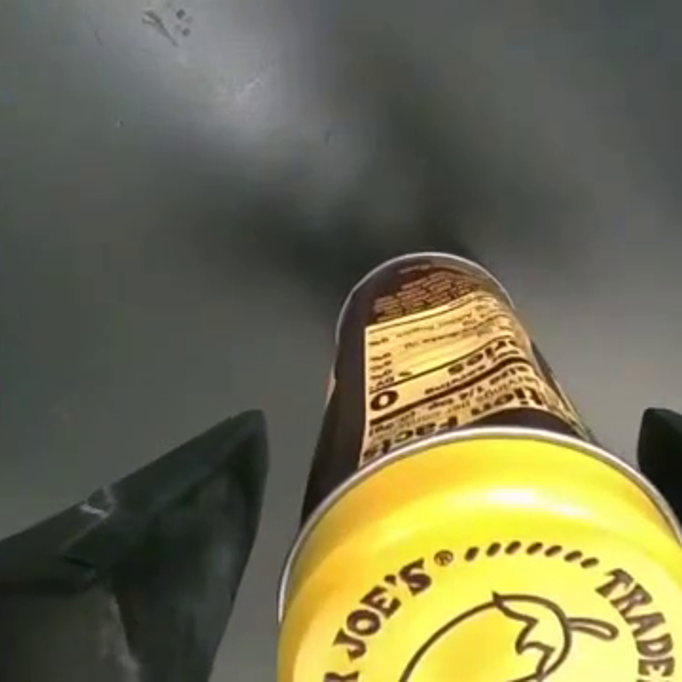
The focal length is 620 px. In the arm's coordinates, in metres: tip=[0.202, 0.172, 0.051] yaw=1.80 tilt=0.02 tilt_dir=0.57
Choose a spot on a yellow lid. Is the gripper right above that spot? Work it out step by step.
Yellow lid: pixel (499, 567)
Going straight down, the gripper lands at: (448, 328)
Gap right in the picture ≈ -0.002 m
Gap up in the picture ≈ 0.016 m (measured in the arm's xy plane; from this camera angle, the point appears below the landing spot)
Picture right, in the arm's axes = (cos(yaw), sin(yaw)) = (cos(1.80), sin(1.80)) = (-0.227, 0.974)
Picture up, in the arm's axes = (-sin(yaw), cos(yaw)) = (-0.974, -0.227)
Move = gap right · picture right + gap up · picture up = -0.002 · (-0.227, 0.974) + 0.016 · (-0.974, -0.227) = (-0.015, -0.006) m
Goal = tip + move = (0.202, 0.172) + (-0.015, -0.006) = (0.187, 0.166) m
Distance to move = √((-0.015)² + (-0.006)²) = 0.016 m
Lined up (within 0.02 m)? 0.016 < 0.02, so yes
